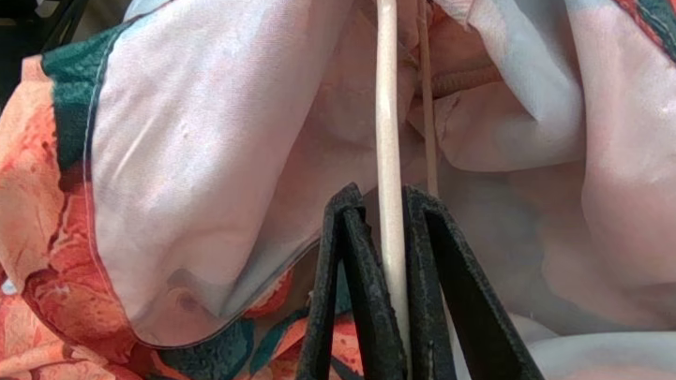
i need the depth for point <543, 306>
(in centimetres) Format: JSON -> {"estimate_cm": 21.1}
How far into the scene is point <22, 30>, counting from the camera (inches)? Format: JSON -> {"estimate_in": 21.8}
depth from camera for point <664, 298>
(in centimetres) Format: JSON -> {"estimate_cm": 19.5}
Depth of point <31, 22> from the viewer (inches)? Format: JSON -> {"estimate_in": 22.2}
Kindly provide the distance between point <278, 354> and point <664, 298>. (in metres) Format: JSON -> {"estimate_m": 0.133}
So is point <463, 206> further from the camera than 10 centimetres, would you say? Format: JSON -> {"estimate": true}
